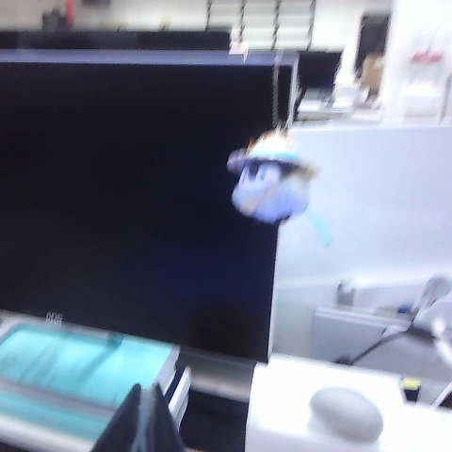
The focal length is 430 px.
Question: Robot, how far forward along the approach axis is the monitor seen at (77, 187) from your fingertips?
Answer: about 34.2 cm

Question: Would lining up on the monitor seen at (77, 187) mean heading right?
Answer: nope

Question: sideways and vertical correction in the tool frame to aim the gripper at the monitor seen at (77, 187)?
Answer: 11.3 cm to the left / 12.2 cm down

